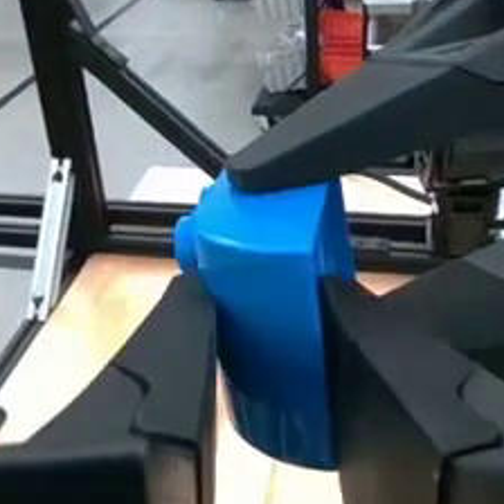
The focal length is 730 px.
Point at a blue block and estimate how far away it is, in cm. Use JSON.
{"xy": [259, 244], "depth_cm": 9.4}
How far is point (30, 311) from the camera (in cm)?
65.9
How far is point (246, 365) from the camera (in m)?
0.10
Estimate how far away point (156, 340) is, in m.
0.08
